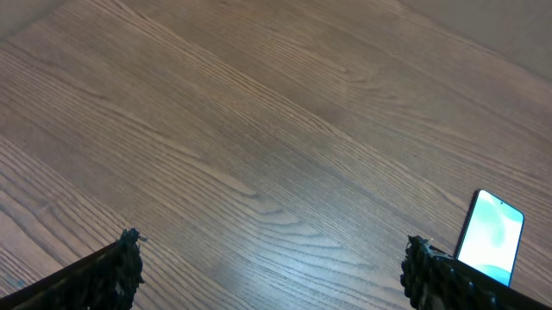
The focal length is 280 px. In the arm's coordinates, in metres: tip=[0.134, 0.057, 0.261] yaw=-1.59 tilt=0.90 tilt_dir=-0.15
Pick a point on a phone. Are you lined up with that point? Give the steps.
Phone: at (487, 248)
Where the gripper would land if lowered vertically: (237, 275)
Gap right in the image: about 0.349 m
Gap up in the image: about 0.040 m
Image right, in the arm's axes = (cos(yaw), sin(yaw)) = (cos(-1.59), sin(-1.59)) = (-0.019, -1.000)
Image up, in the arm's axes = (-sin(yaw), cos(yaw)) = (1.000, -0.019)
Move = gap right * image right + gap up * image up = 0.349 * (-0.019, -1.000) + 0.040 * (1.000, -0.019) = (0.033, -0.350) m
New position = tip + move = (0.134, 0.057) + (0.033, -0.350) = (0.167, -0.293) m
Distance to move = sqrt(0.033^2 + (-0.350)^2) = 0.352 m
Lined up (within 0.02 m)? 0.352 >= 0.02, so no
